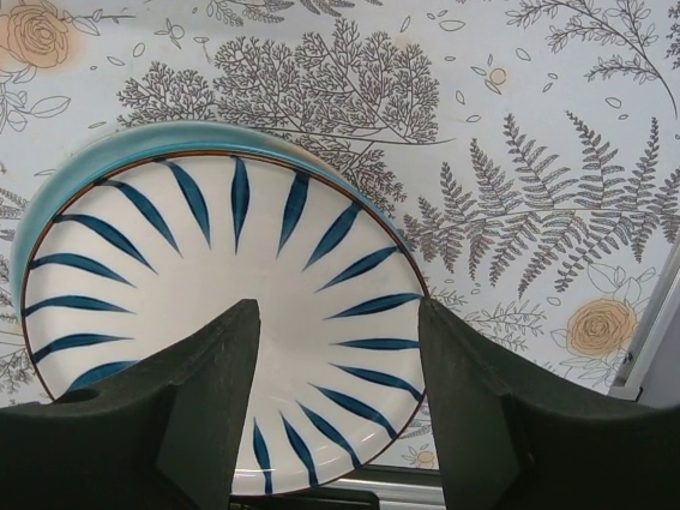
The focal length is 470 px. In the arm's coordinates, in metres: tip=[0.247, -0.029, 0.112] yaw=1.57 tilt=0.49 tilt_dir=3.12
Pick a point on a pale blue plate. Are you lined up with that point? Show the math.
Pale blue plate: pixel (138, 148)
Spot straight below the gripper: (337, 232)
Error right in the picture ≈ -0.085 m
Error up in the picture ≈ 0.038 m
Picture right, in the arm's axes = (cos(yaw), sin(yaw)) = (cos(1.57), sin(1.57)) = (0.001, 1.000)
Picture up, in the arm's axes = (-sin(yaw), cos(yaw)) = (-1.000, 0.001)
Move = error right × picture right + error up × picture up = -0.085 × (0.001, 1.000) + 0.038 × (-1.000, 0.001) = (-0.038, -0.085) m
New position = tip + move = (0.247, -0.029) + (-0.038, -0.085) = (0.209, -0.114) m
Length of the move = √((-0.038)² + (-0.085)²) = 0.093 m
Lined up (within 0.02 m)? 0.093 ≥ 0.02, so no
